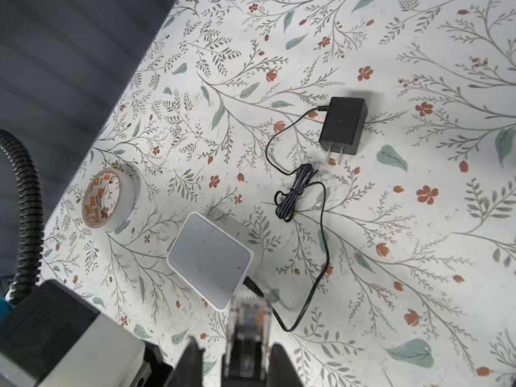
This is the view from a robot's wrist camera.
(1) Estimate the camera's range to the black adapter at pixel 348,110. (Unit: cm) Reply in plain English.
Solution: Measured from the camera, the black adapter at pixel 348,110 is 31.6 cm away.
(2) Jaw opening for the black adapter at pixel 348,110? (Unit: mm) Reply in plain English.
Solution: Measured across, the black adapter at pixel 348,110 comes to 38 mm.
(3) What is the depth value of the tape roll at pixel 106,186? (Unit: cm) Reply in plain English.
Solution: The range from the camera to the tape roll at pixel 106,186 is 51.2 cm.
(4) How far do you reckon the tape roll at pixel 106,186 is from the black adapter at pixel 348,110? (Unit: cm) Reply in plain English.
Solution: Taking depth into account, the tape roll at pixel 106,186 and the black adapter at pixel 348,110 are 38.5 cm apart.
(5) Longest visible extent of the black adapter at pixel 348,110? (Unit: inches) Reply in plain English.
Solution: The longest visible dimension of the black adapter at pixel 348,110 is 2.1 in.
